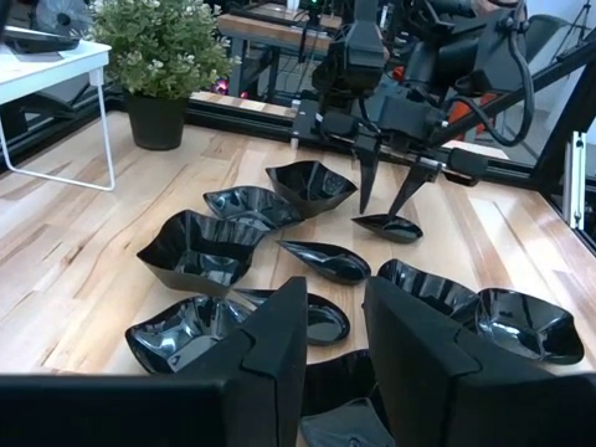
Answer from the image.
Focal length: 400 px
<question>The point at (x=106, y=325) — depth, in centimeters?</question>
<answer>around 30.4 centimeters</answer>
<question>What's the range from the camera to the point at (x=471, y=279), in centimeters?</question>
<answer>around 42.1 centimeters</answer>
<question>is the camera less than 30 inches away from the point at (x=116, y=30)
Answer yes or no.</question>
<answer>yes</answer>
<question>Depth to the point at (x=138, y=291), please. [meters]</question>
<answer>around 0.338 meters</answer>
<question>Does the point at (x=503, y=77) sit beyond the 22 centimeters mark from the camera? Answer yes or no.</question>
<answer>yes</answer>
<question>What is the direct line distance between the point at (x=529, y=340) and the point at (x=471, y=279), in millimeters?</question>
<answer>around 95 millimeters</answer>
